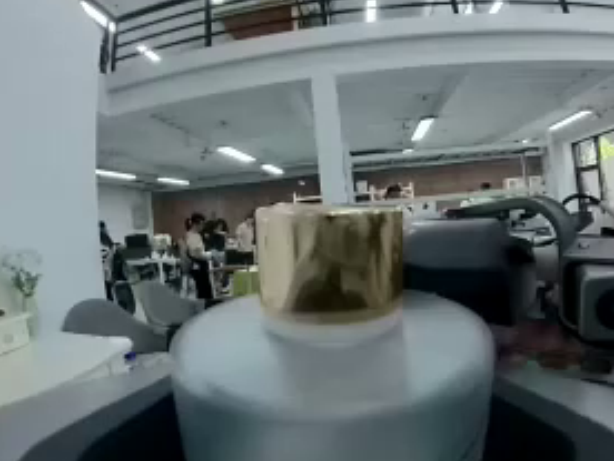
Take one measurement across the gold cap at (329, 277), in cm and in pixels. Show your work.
Real size ≈ 2.7 cm
Edges: (329, 208), (329, 321)
Size in the image = 321 − 208 = 113 px
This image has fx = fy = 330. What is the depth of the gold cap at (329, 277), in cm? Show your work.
Depth = focal length × real size / size in the image = 330 × 2.7 / 113 = 7.9 cm
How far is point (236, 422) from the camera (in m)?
0.06
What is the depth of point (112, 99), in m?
3.25
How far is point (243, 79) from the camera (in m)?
3.08
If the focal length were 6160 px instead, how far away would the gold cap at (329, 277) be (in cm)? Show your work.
Depth = focal length × real size / size in the image = 6160 × 2.7 / 113 = 147.2 cm
